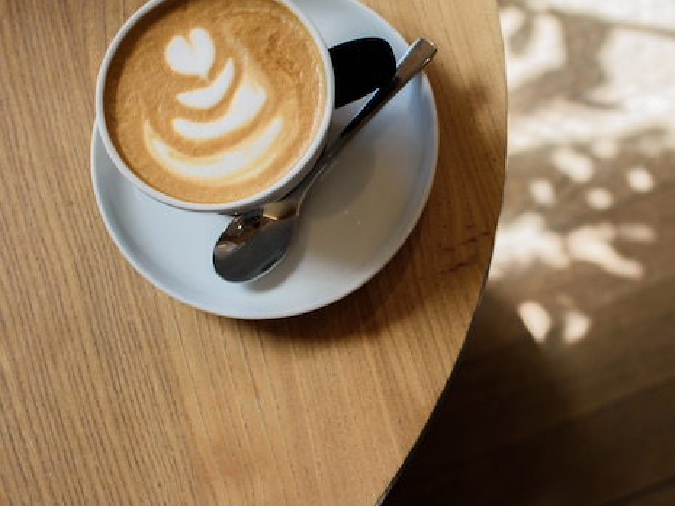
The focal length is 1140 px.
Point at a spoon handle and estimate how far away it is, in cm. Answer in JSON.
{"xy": [370, 109], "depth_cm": 48.0}
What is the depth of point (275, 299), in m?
0.476
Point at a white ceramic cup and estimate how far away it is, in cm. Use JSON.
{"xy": [301, 158], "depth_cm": 46.3}
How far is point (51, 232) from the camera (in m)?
0.488
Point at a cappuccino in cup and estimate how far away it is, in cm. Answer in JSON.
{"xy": [215, 96], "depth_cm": 46.8}
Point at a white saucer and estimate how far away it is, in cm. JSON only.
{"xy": [330, 212], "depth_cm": 48.6}
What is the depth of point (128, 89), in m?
0.464
